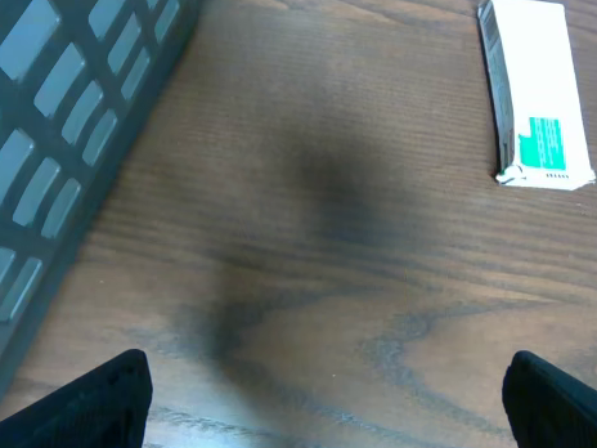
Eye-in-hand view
camera-to-surface at (457, 252) distance = 23.4 centimeters
depth to the surface at (516, 152) = 22.8 centimeters
the surface at (331, 222) distance from viewpoint = 23.5 centimeters
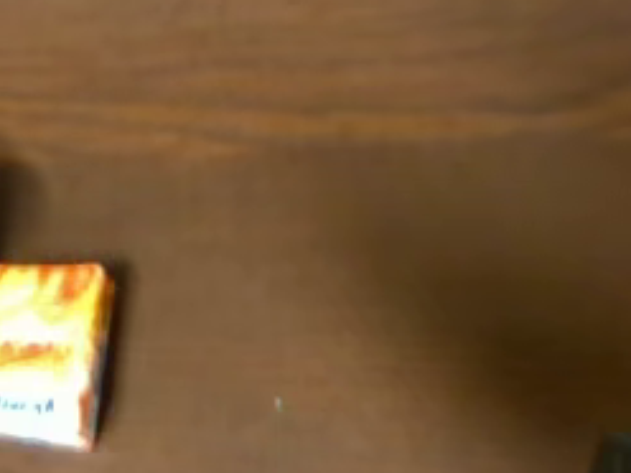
camera-to-surface at (253, 415) distance = 33.4 centimeters
depth to the surface at (222, 347) = 34.7 centimeters
the surface at (367, 207) distance from viewpoint = 36.4 centimeters
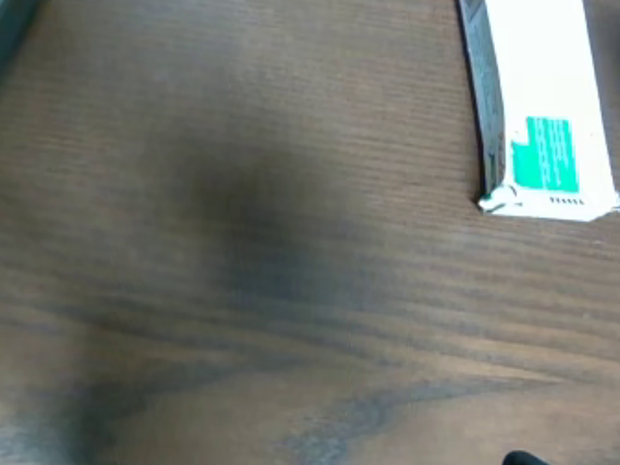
camera-to-surface at (336, 390) distance = 22.8 centimeters
depth to the surface at (296, 417) = 22.1 centimeters
the surface at (423, 178) distance from viewpoint = 26.6 centimeters
